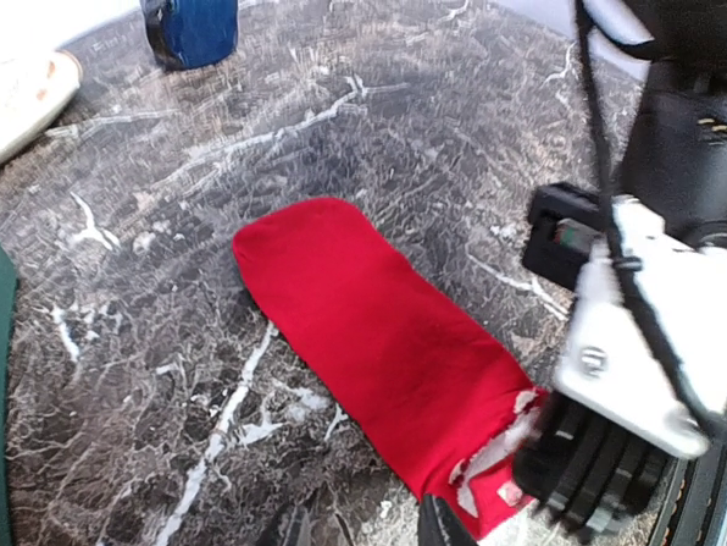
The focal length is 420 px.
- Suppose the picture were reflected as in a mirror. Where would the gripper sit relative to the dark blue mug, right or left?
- left
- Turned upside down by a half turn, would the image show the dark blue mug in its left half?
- no
